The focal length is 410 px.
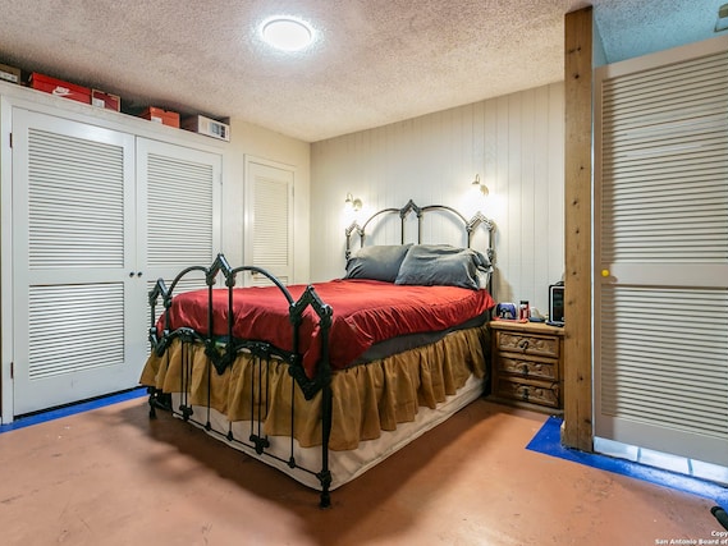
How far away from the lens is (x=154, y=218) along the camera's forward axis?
11.6 ft

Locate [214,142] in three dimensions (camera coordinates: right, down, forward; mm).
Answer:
(-1480, -1287, 3985)

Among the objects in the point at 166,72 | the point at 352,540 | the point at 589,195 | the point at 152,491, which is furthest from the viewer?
the point at 166,72

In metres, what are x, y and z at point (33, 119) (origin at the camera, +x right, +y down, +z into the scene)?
(-2.34, -1.09, 2.84)

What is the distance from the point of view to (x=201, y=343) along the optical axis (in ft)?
8.04

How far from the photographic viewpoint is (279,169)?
184 inches

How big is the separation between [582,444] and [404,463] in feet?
3.44

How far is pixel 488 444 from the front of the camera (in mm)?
2446

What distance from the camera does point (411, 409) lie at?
7.14ft

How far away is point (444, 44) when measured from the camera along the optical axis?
2.68 meters

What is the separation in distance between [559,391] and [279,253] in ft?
10.3

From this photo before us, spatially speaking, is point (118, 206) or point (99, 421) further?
point (118, 206)

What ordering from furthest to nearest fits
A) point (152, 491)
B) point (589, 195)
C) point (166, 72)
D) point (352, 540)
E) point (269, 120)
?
point (269, 120) > point (166, 72) > point (589, 195) > point (152, 491) > point (352, 540)

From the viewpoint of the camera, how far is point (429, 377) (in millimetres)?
2385

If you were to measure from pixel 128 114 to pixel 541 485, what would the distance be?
13.9 feet

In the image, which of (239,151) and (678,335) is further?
(239,151)

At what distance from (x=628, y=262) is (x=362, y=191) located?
2813mm

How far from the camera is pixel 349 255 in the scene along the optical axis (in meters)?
4.60

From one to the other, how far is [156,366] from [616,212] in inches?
119

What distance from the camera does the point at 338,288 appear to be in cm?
326

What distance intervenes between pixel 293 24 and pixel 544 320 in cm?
273

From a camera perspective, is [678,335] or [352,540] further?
[678,335]

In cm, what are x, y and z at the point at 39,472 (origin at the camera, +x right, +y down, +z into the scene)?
(-166, 102, 204)
